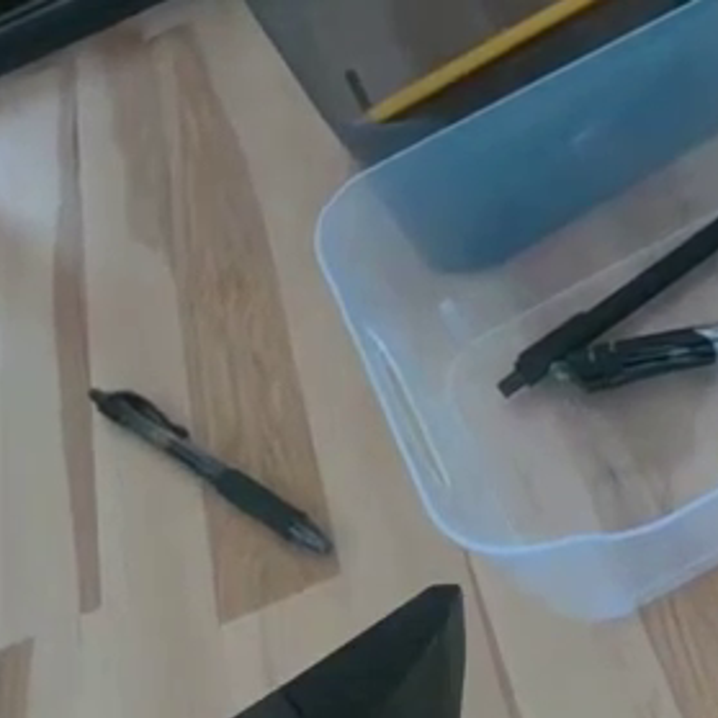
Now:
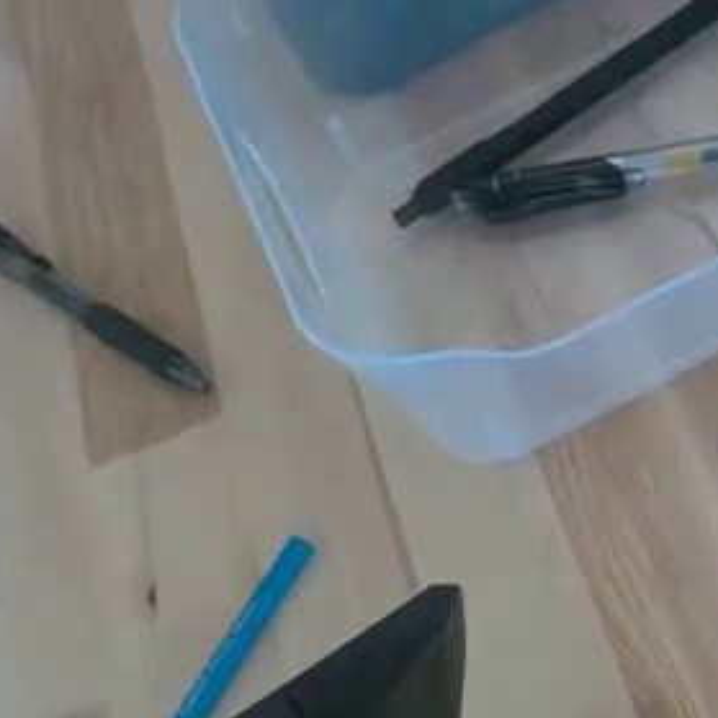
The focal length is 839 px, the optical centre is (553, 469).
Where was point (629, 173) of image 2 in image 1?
[717, 342]
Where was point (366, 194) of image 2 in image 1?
[473, 364]
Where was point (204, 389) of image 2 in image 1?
[325, 549]
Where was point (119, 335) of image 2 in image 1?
[249, 499]
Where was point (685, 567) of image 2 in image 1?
out of view
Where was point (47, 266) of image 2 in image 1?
[184, 434]
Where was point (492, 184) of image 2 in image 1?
[589, 355]
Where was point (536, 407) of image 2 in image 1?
[641, 573]
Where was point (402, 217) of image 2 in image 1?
[506, 388]
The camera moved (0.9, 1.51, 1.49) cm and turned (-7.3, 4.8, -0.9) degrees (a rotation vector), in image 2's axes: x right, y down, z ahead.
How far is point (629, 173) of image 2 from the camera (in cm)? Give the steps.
In image 1: (717, 342)
Lens distortion: small
With the camera's turn undone = (717, 342) rotated by (7.3, -4.8, 0.9) degrees = (651, 234)
Parallax in y = 234 - 173 = 61 px
Pixels from centre = 234 - 469 = -235 px
Depth = (focal length · move down - pixels from centre · move ahead) / parallax = (839 · 1.51 - (-235) · 1.49) / 61 = (1266.89 - (-350.15)) / 61 = 1617.04 / 61 = 26.5 cm
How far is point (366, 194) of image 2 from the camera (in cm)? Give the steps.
In image 1: (473, 364)
Lens distortion: small
With the camera's turn undone = (473, 364) rotated by (7.3, -4.8, 0.9) degrees = (401, 249)
Parallax in y = 249 - 194 = 55 px
Pixels from centre = 249 - 469 = -220 px
Depth = (focal length · move down - pixels from centre · move ahead) / parallax = (839 · 1.51 - (-220) · 1.49) / 55 = (1266.89 - (-327.8)) / 55 = 1594.69 / 55 = 29.0 cm
